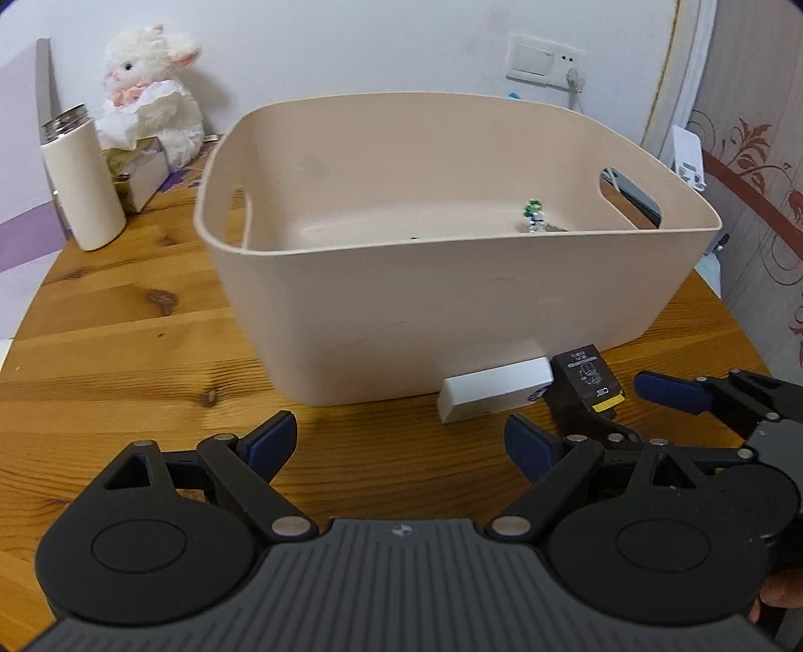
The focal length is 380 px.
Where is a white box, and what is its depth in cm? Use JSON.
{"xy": [495, 394], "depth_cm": 18.6}
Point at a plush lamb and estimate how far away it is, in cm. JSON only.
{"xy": [150, 95], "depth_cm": 32.8}
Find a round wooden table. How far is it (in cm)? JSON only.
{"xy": [125, 341], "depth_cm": 22.7}
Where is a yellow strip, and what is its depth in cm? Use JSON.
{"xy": [609, 403], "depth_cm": 18.1}
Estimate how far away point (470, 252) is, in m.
0.123
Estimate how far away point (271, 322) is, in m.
0.139
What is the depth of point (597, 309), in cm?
17.8
